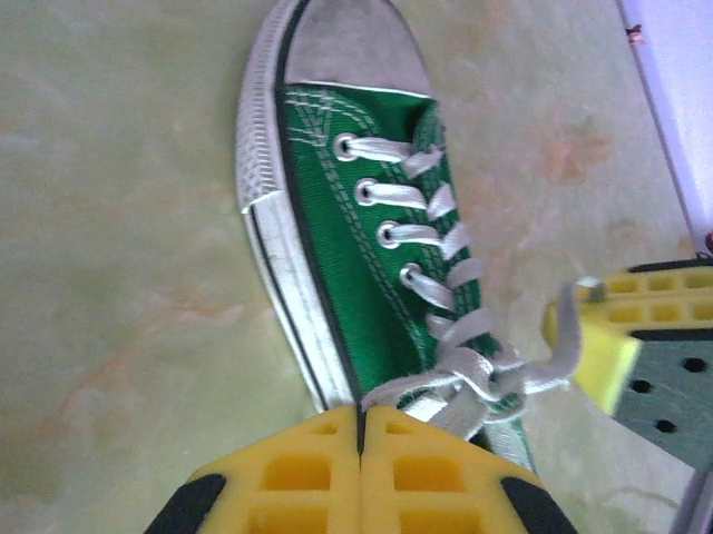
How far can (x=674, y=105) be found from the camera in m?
0.563

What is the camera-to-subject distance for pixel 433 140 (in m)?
0.174

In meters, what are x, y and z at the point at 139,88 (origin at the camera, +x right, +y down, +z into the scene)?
(-0.071, -0.059, 0.143)

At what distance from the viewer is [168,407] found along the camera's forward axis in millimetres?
130

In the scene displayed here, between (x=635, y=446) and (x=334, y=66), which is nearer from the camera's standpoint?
(x=334, y=66)

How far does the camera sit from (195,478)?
63 mm

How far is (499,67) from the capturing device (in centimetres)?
30.7

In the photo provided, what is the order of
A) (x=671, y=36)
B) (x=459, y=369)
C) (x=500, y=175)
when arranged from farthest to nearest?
1. (x=671, y=36)
2. (x=500, y=175)
3. (x=459, y=369)

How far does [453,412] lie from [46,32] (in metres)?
0.160

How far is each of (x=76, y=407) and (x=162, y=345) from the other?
2.7cm

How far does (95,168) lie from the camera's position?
0.426 ft

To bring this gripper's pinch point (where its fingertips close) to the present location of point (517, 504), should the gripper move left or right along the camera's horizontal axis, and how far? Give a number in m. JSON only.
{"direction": "right", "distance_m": 0.020}

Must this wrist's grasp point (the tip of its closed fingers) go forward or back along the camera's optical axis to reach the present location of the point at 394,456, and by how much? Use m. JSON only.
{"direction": "back", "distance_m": 0.025}

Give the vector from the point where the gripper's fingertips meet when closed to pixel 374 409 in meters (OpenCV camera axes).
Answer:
(0.003, -0.001, -0.009)

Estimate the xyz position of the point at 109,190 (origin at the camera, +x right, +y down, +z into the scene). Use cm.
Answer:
(-7.5, -2.3, 13.1)

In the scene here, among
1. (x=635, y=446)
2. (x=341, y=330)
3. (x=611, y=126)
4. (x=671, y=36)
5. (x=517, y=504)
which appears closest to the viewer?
(x=517, y=504)

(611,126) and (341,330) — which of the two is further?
(611,126)

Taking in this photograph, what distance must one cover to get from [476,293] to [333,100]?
0.080 m

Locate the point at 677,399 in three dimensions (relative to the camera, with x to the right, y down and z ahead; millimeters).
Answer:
(103, 43, 139)

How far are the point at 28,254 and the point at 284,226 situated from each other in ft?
0.231

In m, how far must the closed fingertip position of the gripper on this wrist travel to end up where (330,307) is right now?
0.051

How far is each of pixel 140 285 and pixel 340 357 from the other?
0.215 ft

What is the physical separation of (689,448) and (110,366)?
0.185 meters

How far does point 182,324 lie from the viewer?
0.137 m

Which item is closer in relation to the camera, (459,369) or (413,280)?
(459,369)

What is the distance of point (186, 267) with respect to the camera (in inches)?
5.57

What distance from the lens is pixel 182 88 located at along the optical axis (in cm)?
15.3
